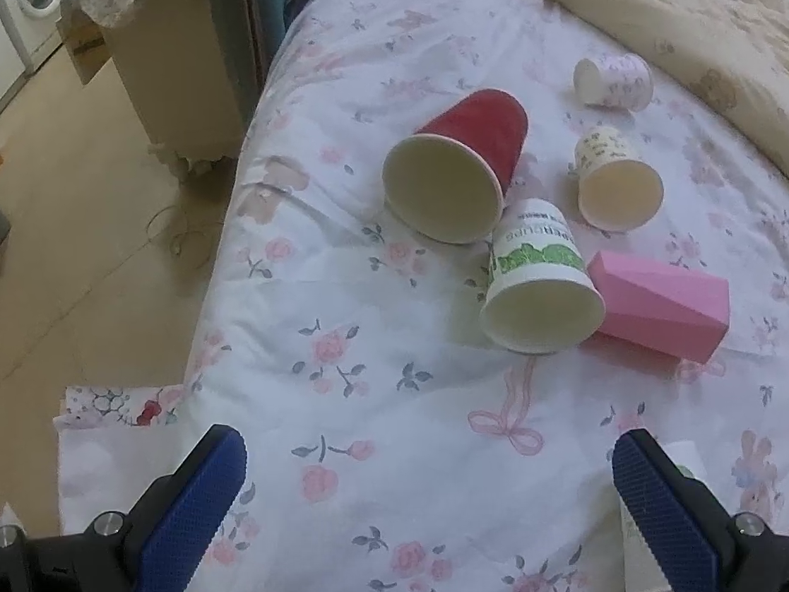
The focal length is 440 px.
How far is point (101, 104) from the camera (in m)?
1.123
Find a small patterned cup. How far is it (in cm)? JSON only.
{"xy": [612, 79], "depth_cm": 38.6}
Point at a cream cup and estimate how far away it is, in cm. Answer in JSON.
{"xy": [616, 179], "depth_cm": 29.7}
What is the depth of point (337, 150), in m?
0.333
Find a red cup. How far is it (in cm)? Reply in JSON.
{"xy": [461, 171], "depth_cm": 26.3}
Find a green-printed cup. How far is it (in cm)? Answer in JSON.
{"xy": [537, 284], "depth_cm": 22.8}
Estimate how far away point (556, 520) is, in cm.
22.4
